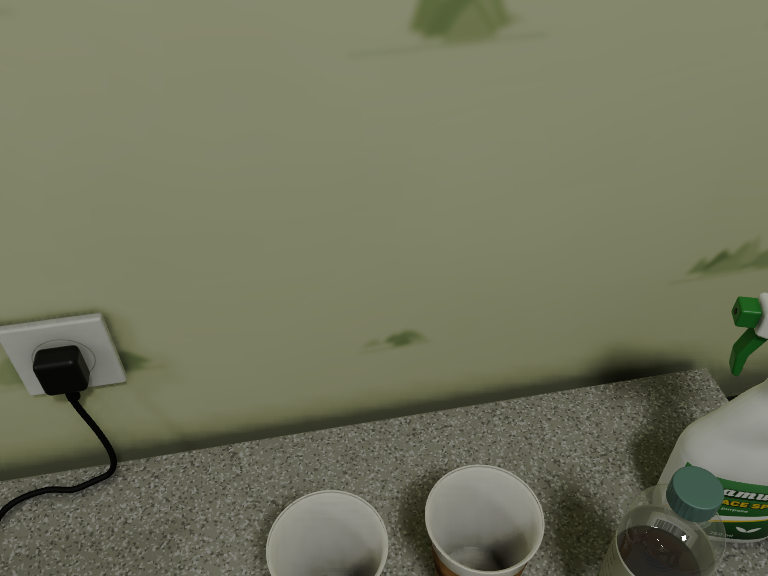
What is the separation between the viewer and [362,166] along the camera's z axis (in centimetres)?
54.4

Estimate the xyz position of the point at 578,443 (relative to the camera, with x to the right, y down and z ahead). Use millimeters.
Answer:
(196, 157, 718)

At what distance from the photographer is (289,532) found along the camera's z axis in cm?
55.7

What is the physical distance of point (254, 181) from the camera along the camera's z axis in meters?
0.54

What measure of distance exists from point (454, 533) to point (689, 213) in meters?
0.35

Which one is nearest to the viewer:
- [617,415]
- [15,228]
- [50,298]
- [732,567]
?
[15,228]

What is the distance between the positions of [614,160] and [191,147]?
1.103ft

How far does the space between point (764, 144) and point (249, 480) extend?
0.56 meters

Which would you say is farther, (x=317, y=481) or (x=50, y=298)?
(x=317, y=481)

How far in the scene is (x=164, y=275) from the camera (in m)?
0.58

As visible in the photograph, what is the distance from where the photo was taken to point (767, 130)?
594 millimetres

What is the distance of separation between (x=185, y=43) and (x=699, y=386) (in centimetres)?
62.2

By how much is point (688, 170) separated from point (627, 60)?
0.14m

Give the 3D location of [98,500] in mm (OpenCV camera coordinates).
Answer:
(-272, 202, 678)

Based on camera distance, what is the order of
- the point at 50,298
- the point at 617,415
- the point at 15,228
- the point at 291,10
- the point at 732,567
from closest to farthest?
the point at 291,10 → the point at 15,228 → the point at 50,298 → the point at 732,567 → the point at 617,415

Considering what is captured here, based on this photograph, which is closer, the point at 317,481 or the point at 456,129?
the point at 456,129

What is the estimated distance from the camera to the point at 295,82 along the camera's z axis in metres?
0.49

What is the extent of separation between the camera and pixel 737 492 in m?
0.58

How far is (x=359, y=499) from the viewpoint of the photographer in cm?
55.3

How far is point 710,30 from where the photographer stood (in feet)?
1.71

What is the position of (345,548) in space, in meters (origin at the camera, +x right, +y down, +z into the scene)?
(-0.032, 0.219, 0.597)

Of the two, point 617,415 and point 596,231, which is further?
point 617,415

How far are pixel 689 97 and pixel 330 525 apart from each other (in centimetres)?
44.5
